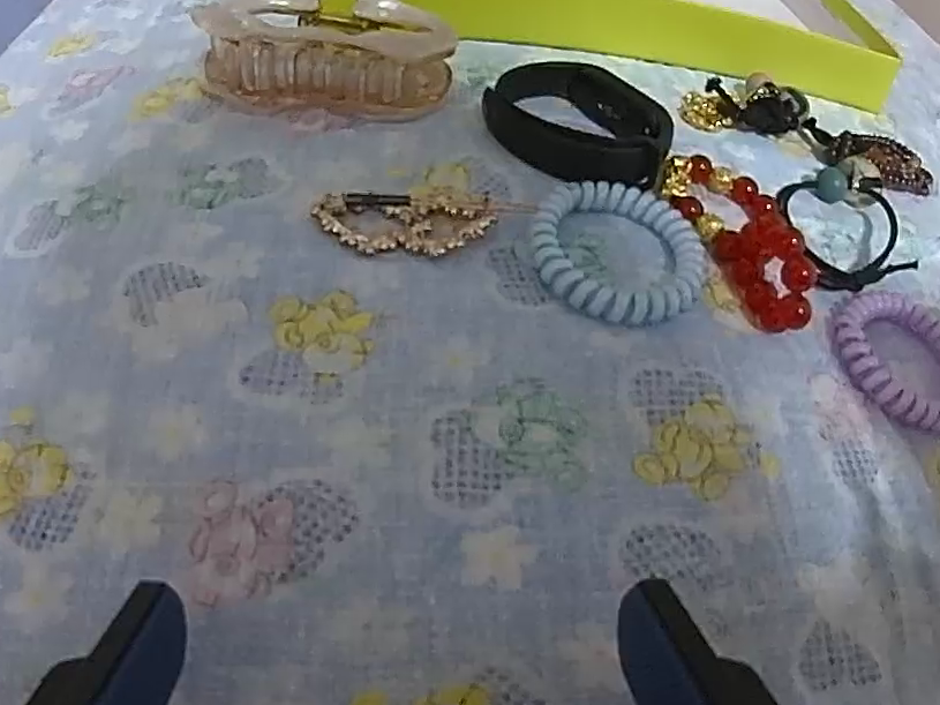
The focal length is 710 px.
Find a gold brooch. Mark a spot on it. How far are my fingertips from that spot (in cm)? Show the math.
Where the fingertips would meet: pixel (397, 586), depth ≈ 13.1 cm
Gold brooch: pixel (423, 226), depth ≈ 19.6 cm
Ahead = object depth − fingertip depth = 19.6 − 13.1 = 6.5 cm
Right of the fingertips ≈ 0.7 cm
Down from the fingertips ≈ -8.4 cm
Total distance = √(ahead² + right² + down²) = √(6.5² + 0.7² + (-8.4)²) = 10.6 cm
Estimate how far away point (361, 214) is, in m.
0.198
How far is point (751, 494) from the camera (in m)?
0.150
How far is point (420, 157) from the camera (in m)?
0.217
